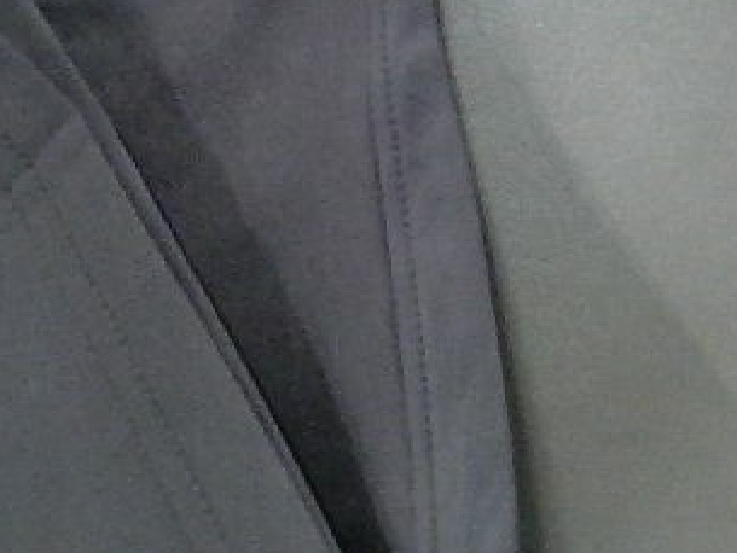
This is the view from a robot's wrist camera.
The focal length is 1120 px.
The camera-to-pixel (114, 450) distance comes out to 0.219 meters.
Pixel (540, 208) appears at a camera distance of 0.198 meters.
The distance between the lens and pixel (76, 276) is 0.222 meters.
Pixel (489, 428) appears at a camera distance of 0.198 meters.
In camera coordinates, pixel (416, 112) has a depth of 0.202 meters.
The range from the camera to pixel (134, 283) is 0.219 meters.
